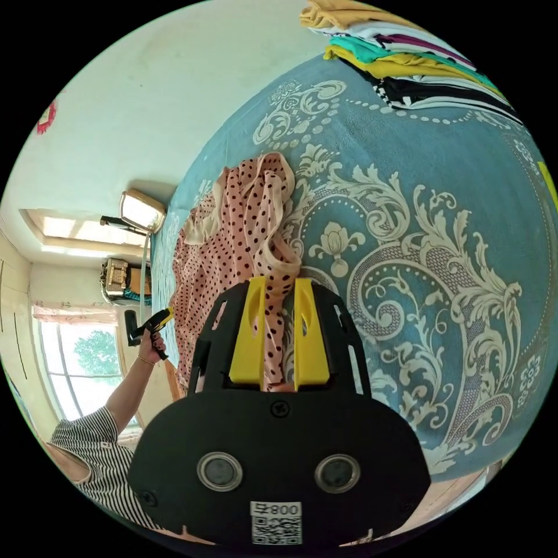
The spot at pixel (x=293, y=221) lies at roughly 22 centimetres from the camera.
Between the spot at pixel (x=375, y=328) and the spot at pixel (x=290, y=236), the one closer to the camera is the spot at pixel (x=375, y=328).
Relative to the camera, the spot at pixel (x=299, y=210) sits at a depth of 21 centimetres.
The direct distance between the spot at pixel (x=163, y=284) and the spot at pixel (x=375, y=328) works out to 104 centimetres.
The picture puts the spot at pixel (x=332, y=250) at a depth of 18 centimetres.
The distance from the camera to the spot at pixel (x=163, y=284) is 82 centimetres.
